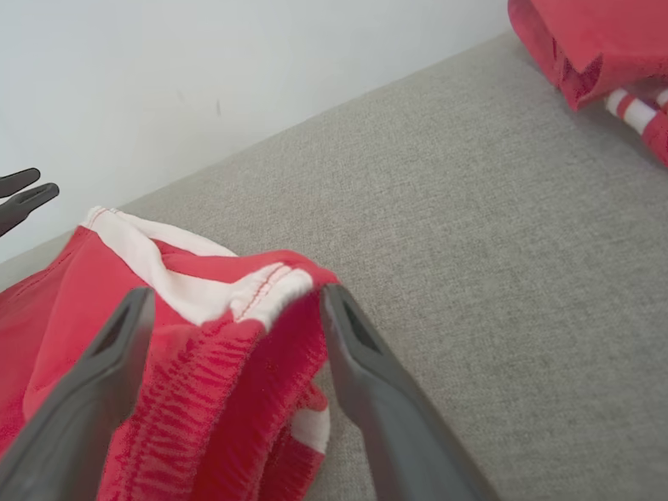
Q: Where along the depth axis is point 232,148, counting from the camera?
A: 0.563 m
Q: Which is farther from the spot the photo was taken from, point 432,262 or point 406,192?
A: point 406,192
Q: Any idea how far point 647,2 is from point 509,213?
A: 0.112 m
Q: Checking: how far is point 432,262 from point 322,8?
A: 0.392 m
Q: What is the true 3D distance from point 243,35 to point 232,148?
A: 0.137 m
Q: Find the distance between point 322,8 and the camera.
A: 0.474 m
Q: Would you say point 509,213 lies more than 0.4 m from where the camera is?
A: no
